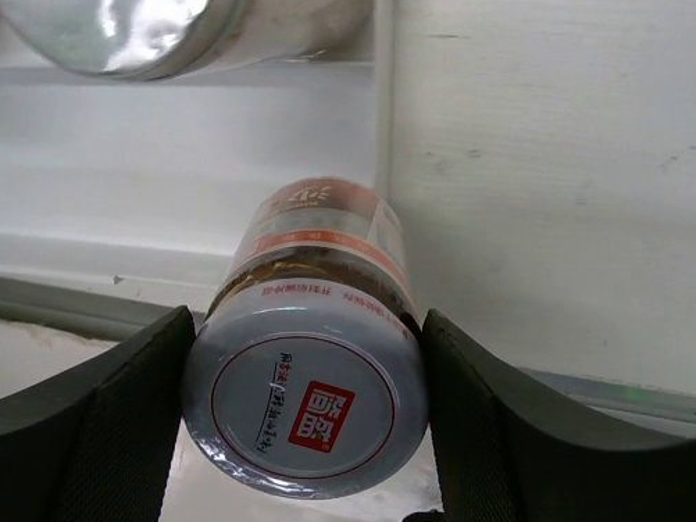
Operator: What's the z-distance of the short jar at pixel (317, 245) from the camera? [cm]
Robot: Estimated at 14.1 cm.
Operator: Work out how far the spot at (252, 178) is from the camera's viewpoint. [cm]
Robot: Roughly 27.4 cm from the viewpoint.
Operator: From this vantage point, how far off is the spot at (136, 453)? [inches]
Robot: 4.0 in or so.
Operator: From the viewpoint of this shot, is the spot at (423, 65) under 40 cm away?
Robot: yes
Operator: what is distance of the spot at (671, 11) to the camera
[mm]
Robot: The spot at (671, 11) sits about 210 mm away.
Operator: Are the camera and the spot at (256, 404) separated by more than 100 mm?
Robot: yes
